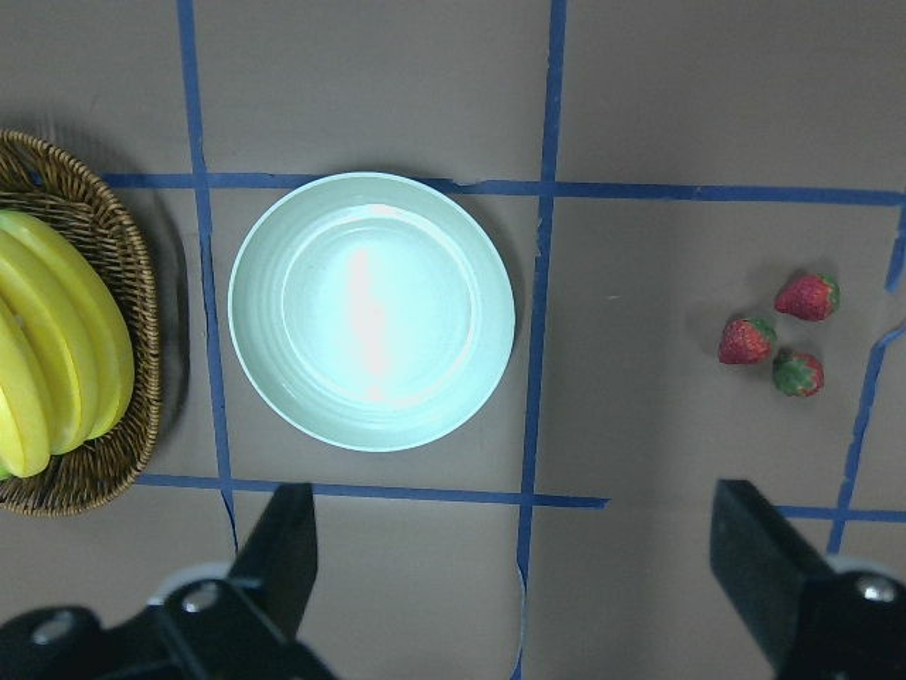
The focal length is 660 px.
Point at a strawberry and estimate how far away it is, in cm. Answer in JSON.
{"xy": [810, 298], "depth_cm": 42.9}
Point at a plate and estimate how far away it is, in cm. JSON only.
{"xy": [373, 315], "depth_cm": 47.0}
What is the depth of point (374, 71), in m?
0.43
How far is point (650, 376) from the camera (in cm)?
47.8
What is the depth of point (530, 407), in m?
0.49
